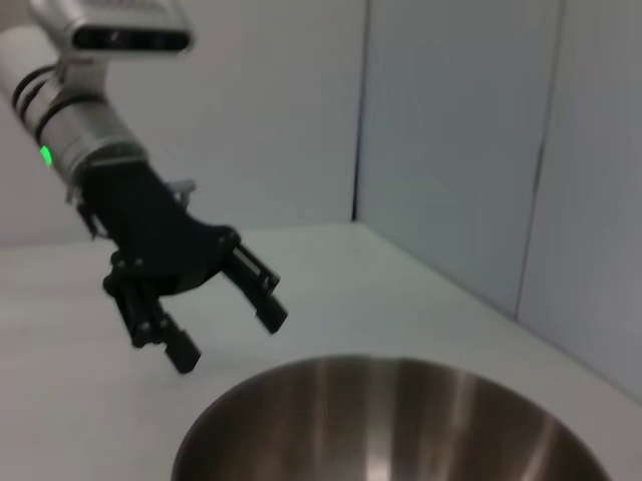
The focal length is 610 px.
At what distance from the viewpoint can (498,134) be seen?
0.674 m

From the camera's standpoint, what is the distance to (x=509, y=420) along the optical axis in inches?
14.66

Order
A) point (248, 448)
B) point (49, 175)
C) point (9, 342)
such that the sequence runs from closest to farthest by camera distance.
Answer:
point (248, 448) → point (9, 342) → point (49, 175)

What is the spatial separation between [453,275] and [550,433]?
43.1cm

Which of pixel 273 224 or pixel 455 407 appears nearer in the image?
pixel 455 407

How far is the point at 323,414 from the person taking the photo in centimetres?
40.1

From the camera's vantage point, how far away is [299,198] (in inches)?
37.82

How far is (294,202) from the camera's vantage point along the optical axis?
0.960 metres

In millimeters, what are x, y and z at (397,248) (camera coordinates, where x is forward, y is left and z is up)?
(892, -103, -9)

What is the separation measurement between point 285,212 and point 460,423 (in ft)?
2.001

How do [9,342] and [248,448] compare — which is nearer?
[248,448]

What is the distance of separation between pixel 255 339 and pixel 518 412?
0.293m

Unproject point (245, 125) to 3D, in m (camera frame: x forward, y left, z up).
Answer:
(0.882, 0.120, 0.169)

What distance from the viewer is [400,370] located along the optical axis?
40.8 cm

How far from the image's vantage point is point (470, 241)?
2.425ft

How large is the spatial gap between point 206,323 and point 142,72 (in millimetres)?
373

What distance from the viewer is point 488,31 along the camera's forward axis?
2.192 feet

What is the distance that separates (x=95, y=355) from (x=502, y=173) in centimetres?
45.8

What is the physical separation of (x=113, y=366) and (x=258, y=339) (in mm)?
133

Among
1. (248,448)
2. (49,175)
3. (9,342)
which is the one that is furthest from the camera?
(49,175)

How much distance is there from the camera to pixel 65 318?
0.618 metres

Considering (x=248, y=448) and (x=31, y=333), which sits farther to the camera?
(x=31, y=333)

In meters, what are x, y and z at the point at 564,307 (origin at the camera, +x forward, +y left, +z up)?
(0.617, -0.238, -0.066)
